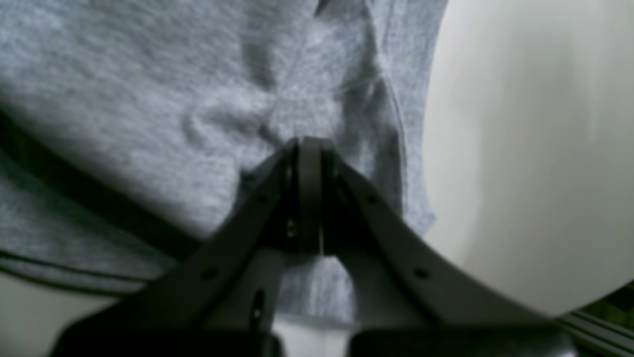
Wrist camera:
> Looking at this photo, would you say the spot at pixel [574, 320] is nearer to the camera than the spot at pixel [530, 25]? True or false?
false
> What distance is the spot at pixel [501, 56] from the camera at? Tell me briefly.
From where the picture was taken, the spot at pixel [501, 56] is about 13.9 centimeters away.
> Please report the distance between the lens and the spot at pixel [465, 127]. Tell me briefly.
From where the picture was taken, the spot at pixel [465, 127] is about 13.7 centimeters away.
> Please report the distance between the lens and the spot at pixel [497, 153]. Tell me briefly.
The estimated depth of the spot at pixel [497, 153] from the camera is 14.7 centimeters.
